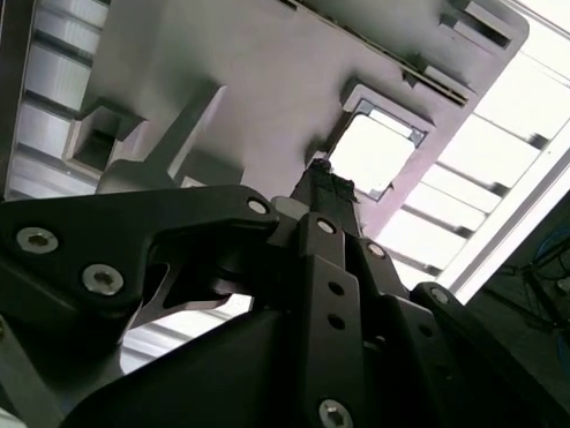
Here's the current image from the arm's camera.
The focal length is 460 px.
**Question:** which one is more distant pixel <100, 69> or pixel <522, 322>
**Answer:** pixel <522, 322>

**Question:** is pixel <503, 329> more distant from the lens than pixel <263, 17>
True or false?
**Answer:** true

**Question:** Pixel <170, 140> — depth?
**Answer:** I'd say 19.9 cm.

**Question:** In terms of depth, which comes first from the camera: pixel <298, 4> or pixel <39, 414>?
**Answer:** Pixel <39, 414> is closest.

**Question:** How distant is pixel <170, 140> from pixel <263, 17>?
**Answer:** Straight line: 10.7 cm.

